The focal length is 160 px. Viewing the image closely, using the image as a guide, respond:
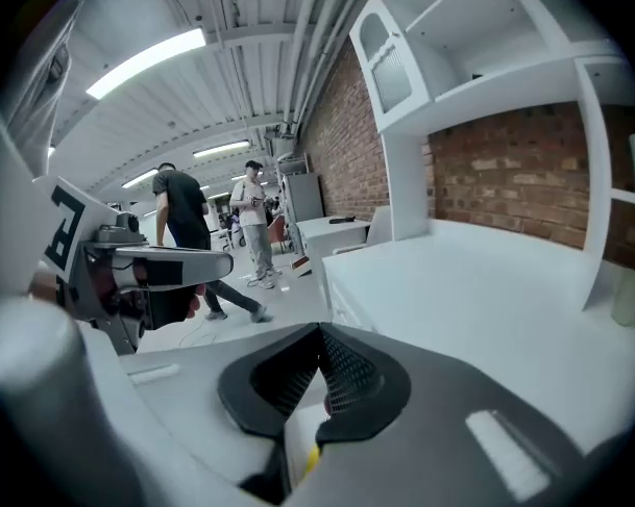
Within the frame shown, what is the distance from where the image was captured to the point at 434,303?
0.906 ft

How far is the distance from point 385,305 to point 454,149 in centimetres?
78.6

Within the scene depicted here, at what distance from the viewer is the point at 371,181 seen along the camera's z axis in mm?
1250

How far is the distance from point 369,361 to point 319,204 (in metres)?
3.003

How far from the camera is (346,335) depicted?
0.087 m

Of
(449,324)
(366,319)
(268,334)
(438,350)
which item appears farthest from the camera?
(366,319)

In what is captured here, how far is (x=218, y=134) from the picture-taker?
2430mm

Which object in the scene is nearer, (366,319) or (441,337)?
(441,337)

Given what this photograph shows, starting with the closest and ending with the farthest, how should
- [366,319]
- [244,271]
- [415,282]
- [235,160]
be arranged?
[366,319]
[415,282]
[244,271]
[235,160]

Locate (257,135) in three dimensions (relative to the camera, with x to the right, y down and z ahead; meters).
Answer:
(-1.451, -2.759, 3.076)

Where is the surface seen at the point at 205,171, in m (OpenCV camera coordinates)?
(-3.351, -2.428, 3.849)

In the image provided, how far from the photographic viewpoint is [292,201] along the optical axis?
2.757 meters

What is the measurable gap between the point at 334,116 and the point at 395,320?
83.39 inches

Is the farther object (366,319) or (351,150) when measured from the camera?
(351,150)

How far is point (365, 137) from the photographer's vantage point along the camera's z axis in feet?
3.675

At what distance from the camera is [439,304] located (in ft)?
0.881

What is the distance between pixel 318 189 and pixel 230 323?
252.8cm

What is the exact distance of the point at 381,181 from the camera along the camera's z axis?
1.126 metres

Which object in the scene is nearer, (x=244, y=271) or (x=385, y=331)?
(x=385, y=331)

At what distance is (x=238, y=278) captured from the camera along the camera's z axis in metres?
2.606

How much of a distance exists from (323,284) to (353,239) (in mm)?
488

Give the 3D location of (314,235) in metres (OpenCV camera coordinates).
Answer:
(-0.025, -0.141, 1.245)

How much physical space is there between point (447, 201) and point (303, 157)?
339.5cm
